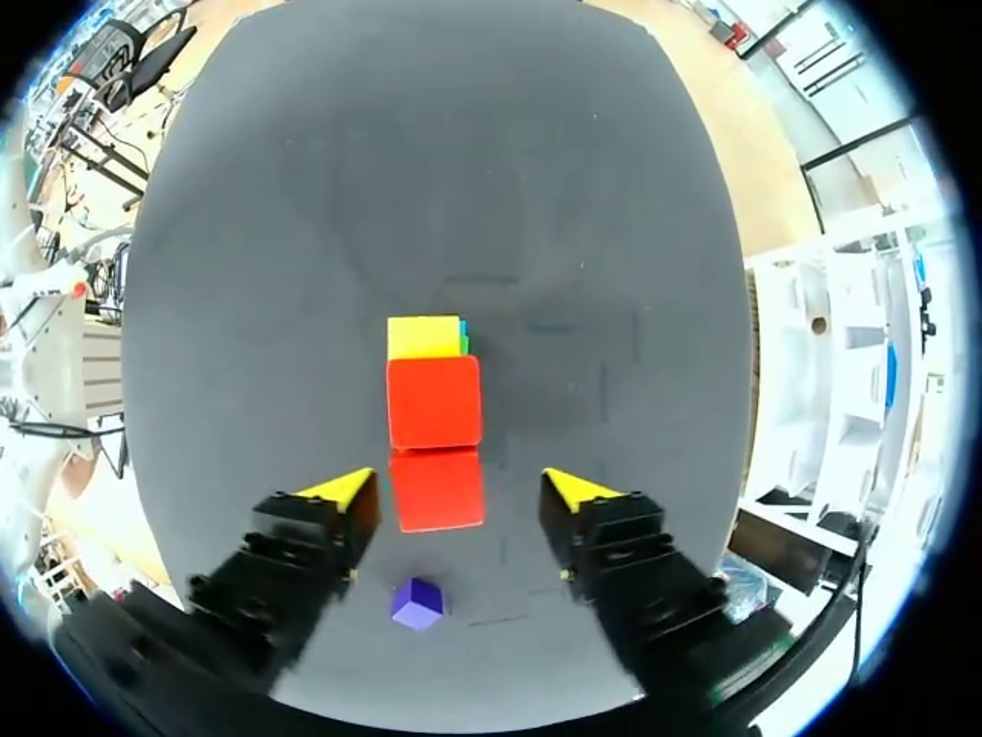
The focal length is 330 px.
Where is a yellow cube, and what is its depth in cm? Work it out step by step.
Pixel: (415, 337)
Endpoints: (389, 338), (459, 335)
Apparent size = sqrt((459 - 389)^2 + (338 - 335)^2) = 70 px
Actual size ≈ 2.9 cm
Depth = focal length * actual size / apparent size = 330 * 2.9 / 70 = 13.7 cm
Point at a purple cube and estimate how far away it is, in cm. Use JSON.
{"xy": [418, 605], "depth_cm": 18.8}
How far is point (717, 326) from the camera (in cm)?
24.5
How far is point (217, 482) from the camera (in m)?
0.200
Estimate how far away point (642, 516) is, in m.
0.068
